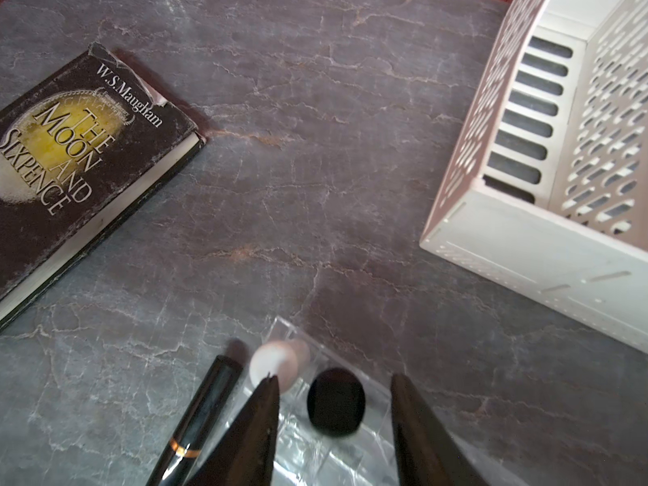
How far must the end effector move forward until its tips are level with the organizer at (577, 209)?
(A) 20.3 cm (B) 10.8 cm
B

The dark book: how far in front of the fingers, along the direction the hand points?
(A) 15.4 cm (B) 7.3 cm (C) 3.5 cm
A

If you want to line up with the organizer at (577, 209), is it a left or a right move?
(A) right (B) left
A

what correction lines the end effector up with the dark book? horizontal and vertical
(A) 21.6 cm to the right, 4.0 cm up (B) 21.6 cm to the left, 4.0 cm up (C) 21.6 cm to the right, 4.0 cm down (D) 21.6 cm to the left, 4.0 cm down
B

